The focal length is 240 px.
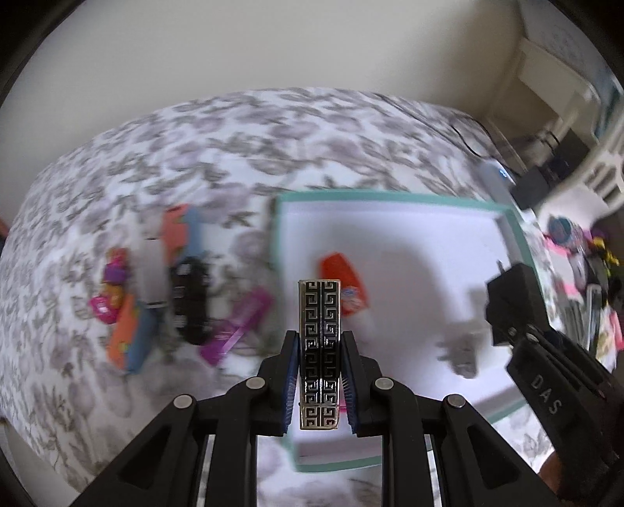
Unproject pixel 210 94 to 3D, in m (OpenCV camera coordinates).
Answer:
(-0.209, -0.353, 0.338)

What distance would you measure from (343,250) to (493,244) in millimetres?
196

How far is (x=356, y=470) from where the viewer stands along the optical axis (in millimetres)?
149

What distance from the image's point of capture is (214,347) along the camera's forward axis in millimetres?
175

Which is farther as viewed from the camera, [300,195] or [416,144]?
[416,144]

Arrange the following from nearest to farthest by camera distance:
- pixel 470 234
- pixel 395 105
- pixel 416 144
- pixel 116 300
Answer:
1. pixel 116 300
2. pixel 470 234
3. pixel 416 144
4. pixel 395 105

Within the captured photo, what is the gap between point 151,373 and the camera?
168mm

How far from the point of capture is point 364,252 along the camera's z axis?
22.1cm

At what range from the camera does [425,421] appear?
64mm

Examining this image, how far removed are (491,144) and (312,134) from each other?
14.64 inches

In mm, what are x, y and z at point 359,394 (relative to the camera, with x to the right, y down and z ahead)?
(15, 42, 76)

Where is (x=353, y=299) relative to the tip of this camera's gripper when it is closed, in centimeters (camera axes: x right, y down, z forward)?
(2.9, -1.6, 5.2)

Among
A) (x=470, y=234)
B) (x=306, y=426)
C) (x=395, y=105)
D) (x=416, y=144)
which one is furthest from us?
(x=395, y=105)

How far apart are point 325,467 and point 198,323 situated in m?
0.15

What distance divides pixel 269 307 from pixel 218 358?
0.201ft

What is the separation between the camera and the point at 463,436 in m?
0.05

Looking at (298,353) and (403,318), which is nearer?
(298,353)

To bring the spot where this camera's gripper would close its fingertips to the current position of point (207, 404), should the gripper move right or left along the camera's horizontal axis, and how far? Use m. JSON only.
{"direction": "left", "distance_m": 0.039}

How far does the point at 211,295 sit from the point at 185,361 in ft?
0.21

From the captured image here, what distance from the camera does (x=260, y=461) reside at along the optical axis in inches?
5.86

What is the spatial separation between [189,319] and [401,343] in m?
0.17

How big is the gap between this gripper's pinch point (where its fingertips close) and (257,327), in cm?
8.0

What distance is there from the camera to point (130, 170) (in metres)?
0.26

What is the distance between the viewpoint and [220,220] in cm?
22.9

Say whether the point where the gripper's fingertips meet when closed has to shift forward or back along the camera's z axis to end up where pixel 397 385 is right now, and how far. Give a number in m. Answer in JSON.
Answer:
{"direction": "back", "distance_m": 0.054}

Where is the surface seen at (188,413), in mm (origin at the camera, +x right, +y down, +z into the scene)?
(-41, 45, 60)
